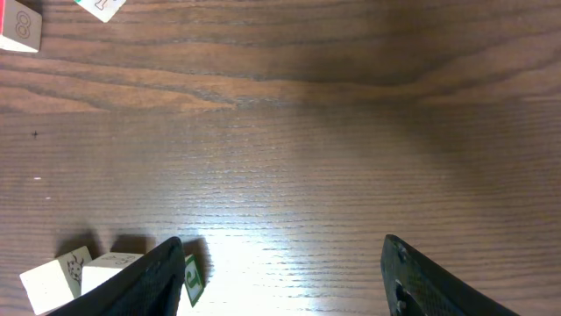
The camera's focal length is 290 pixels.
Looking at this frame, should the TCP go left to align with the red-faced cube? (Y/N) Y.
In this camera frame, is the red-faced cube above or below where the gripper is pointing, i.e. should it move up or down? Needs to go up.
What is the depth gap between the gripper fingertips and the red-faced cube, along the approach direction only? It's 156 mm.
